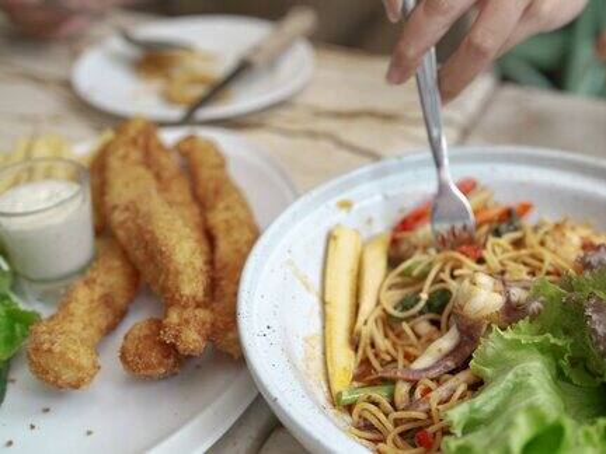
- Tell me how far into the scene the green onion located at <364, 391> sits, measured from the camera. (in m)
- 0.615 m
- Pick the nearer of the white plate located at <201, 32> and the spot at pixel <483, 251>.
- the spot at pixel <483, 251>
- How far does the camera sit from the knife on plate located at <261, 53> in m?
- 0.924 m
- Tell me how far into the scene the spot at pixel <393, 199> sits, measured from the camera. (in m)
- 0.719 m
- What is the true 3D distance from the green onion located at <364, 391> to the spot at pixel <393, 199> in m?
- 0.146 m
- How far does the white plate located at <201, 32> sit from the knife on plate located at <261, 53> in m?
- 0.102 m
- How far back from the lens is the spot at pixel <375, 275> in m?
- 0.685 m
